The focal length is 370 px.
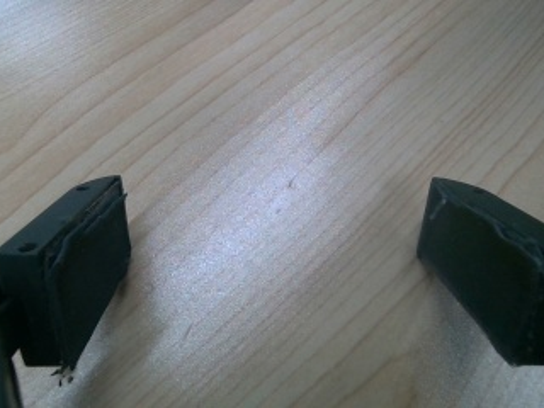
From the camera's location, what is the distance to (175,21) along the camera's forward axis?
0.138m

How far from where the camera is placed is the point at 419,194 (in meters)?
0.113

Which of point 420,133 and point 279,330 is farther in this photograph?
point 420,133

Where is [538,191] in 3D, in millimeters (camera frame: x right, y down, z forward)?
(81, -4, 117)

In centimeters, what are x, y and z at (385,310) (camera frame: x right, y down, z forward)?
(2.9, 2.8, 9.8)

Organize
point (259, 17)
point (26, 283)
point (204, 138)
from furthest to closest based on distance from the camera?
point (259, 17), point (204, 138), point (26, 283)

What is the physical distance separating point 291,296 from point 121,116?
79 mm

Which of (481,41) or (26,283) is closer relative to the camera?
(26,283)

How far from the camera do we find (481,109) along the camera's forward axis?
12.9 cm

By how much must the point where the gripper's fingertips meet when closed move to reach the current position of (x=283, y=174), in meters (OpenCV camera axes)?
(0.000, -0.011, 0.001)

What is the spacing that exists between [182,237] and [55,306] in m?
0.045

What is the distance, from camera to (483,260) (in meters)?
0.068

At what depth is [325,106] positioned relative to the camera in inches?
4.92

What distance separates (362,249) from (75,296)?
0.073 meters

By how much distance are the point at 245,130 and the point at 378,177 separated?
44 mm

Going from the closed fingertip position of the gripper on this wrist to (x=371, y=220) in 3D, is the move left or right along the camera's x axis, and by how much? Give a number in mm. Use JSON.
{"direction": "right", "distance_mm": 25}

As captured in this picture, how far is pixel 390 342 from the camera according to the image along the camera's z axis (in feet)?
0.311

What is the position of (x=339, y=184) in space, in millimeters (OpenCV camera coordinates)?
(20, -6, 113)

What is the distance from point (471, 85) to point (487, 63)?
0.044 feet

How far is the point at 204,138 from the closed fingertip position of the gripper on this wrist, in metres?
0.034

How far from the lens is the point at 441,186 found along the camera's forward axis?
82 millimetres

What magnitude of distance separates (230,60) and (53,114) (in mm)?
62

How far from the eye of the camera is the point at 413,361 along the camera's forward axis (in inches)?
3.68

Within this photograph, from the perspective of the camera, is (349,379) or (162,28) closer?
(349,379)

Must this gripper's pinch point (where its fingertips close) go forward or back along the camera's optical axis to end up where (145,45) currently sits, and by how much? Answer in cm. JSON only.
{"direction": "forward", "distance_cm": 2.0}

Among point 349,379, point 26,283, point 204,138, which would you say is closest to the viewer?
point 26,283

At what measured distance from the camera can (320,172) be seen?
4.49 inches
